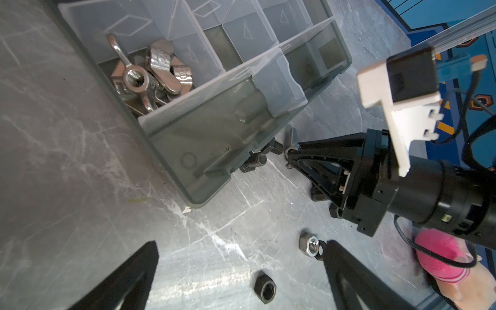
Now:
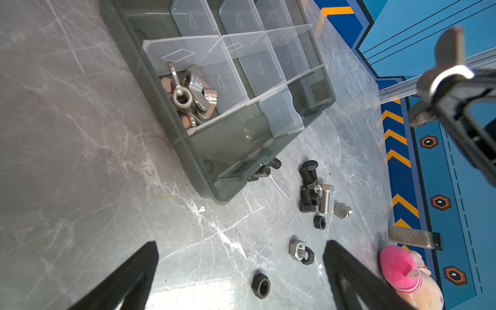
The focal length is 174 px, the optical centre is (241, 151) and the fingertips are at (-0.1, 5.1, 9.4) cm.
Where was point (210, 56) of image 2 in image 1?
[176, 23]
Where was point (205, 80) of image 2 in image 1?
[177, 57]
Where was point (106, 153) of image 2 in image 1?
[59, 156]
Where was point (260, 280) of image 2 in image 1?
[263, 283]
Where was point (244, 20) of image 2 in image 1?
out of view
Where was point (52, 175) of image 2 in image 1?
out of view
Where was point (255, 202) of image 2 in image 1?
[253, 195]
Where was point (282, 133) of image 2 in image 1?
[282, 111]
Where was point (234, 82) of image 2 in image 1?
[205, 52]
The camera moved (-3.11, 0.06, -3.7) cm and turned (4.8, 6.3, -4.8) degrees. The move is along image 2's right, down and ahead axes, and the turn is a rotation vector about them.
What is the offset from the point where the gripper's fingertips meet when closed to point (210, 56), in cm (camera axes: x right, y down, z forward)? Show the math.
In image 1: (176, 23)
Lens distortion: small
Corrected for the turn = (176, 23) rotated by (-4.8, -6.3, 4.8) degrees = (168, 34)
Shift in x = 168 - 210 = -42 px
Pixels from centre = 168 - 241 = -73 px
Depth = (focal length * move right - pixels from centre * move ahead) / shift = (174 * (-3.11) - (-73) * (-3.7)) / (-42) = (-541.14 - 270.1) / (-42) = -811.24 / (-42) = 19.3 cm
Right of the camera ≈ -3.4 cm
Down from the camera ≈ -9.9 cm
Offset = (right, down, depth) - fingertips = (-3.4, -9.9, 19.3) - (-0.1, 5.1, 9.4) = (-3.3, -15.0, 9.9) cm
Would closing now pinch that exact spot? no
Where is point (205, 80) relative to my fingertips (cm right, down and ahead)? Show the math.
In image 1: (177, 57)
Lens distortion: small
Corrected for the turn = (177, 57) rotated by (-4.8, -6.3, 4.8) degrees = (165, 66)
Shift in x = 165 - 205 = -40 px
Pixels from centre = 165 - 241 = -76 px
Depth = (focal length * move right - pixels from centre * move ahead) / shift = (174 * (-3.11) - (-76) * (-3.7)) / (-40) = (-541.14 - 281.2) / (-40) = -822.34 / (-40) = 20.6 cm
Right of the camera ≈ -4.3 cm
Down from the camera ≈ -7.9 cm
Offset = (right, down, depth) - fingertips = (-4.3, -7.9, 20.6) - (-0.1, 5.1, 9.4) = (-4.2, -13.0, 11.2) cm
Would closing now pinch that exact spot? no
